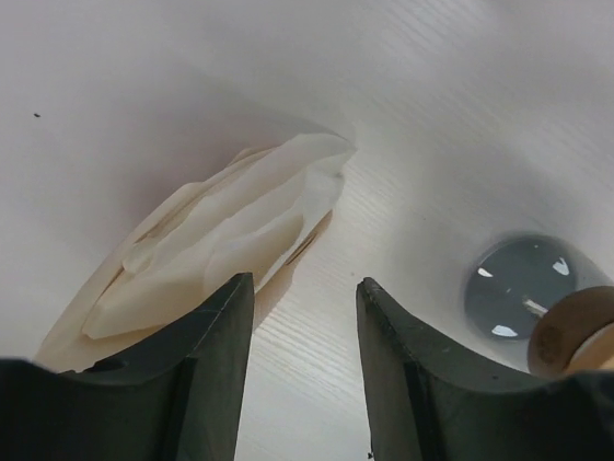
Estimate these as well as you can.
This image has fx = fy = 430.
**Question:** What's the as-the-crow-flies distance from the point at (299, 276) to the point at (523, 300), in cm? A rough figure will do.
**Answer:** It comes to 16 cm.

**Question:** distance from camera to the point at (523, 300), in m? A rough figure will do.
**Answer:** The depth is 0.30 m.

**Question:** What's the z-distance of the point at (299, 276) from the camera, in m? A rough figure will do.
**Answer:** The point at (299, 276) sits about 0.29 m away.

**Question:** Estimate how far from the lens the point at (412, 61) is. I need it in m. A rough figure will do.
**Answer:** 0.26 m or so.

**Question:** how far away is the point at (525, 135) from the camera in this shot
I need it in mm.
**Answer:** I'd say 273 mm.

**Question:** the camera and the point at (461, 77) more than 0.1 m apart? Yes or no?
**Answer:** Yes

